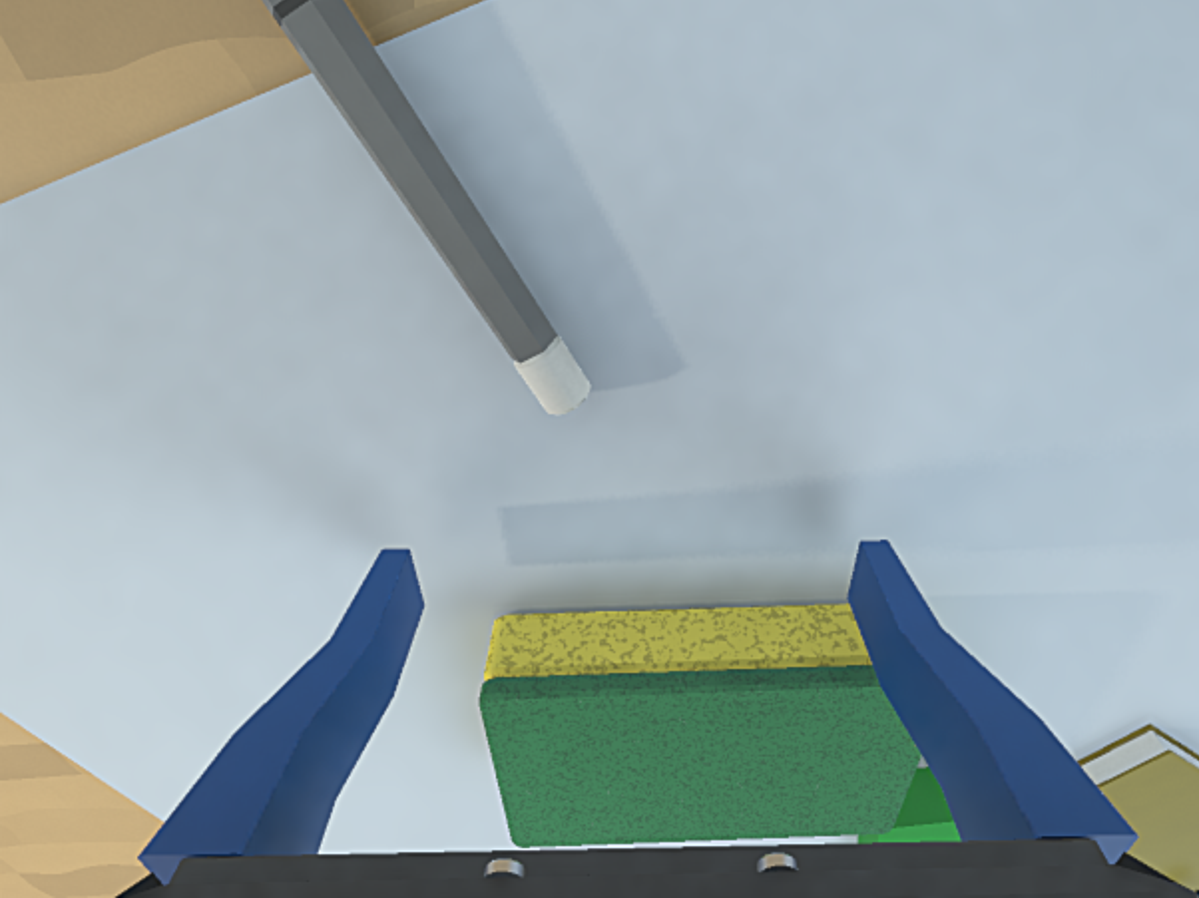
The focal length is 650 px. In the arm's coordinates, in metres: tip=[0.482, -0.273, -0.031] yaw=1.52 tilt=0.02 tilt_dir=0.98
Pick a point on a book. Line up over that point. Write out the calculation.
Book: pixel (1188, 815)
Spot straight below the gripper: (634, 536)
Error right in the image ≈ 0.188 m
Error up in the image ≈ -0.126 m
Image right, in the arm's axes = (cos(yaw), sin(yaw)) = (cos(1.52), sin(1.52)) = (0.051, 0.999)
Image up, in the arm's axes = (-sin(yaw), cos(yaw)) = (-0.999, 0.051)
Move = error right · image right + error up · image up = 0.188 · (0.051, 0.999) + (-0.126) · (-0.999, 0.051) = (0.135, 0.181) m
New position = tip + move = (0.482, -0.273) + (0.135, 0.181) = (0.617, -0.092) m
Distance to move = √(0.135² + 0.181²) = 0.226 m
Already lined up (within 0.02 m)? 0.226 ≥ 0.02, so no
